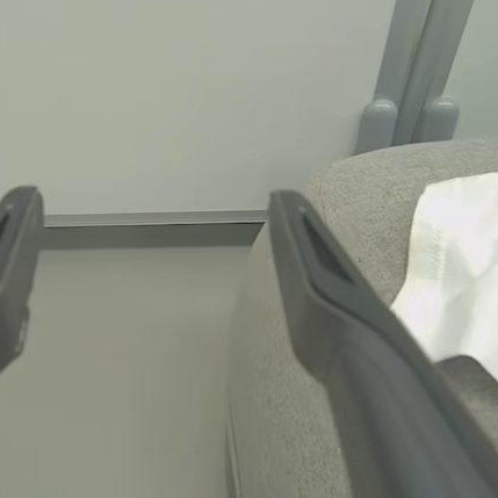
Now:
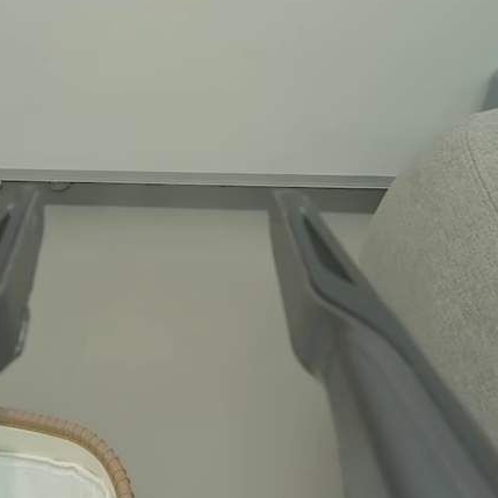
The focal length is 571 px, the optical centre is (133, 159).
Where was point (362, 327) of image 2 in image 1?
on the gripper
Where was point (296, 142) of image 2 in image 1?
[182, 179]
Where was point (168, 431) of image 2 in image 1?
[53, 497]
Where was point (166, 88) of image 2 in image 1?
[47, 130]
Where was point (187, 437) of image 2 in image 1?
out of view
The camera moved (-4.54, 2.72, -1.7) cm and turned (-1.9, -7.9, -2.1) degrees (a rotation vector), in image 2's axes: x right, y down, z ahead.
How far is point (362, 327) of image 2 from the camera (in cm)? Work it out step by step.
Match in image 1: it moves with the camera, so can't triangulate
Depth by eye: about 7.6 cm
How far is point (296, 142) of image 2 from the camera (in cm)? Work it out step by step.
Match in image 1: (182, 179)
Lens distortion: small
Corrected for the turn = (182, 179) rotated by (1.9, 7.9, 2.1) degrees = (262, 164)
Shift in x = 262 - 296 = -34 px
Pixels from centre = 262 - 133 = 129 px
Depth = (focal length * move right - pixels from centre * move ahead) / shift = (571 * (-4.54) - 129 * (-1.7)) / (-34) = (-2592.34 - (-219.3)) / (-34) = -2373.04 / (-34) = 69.8 cm
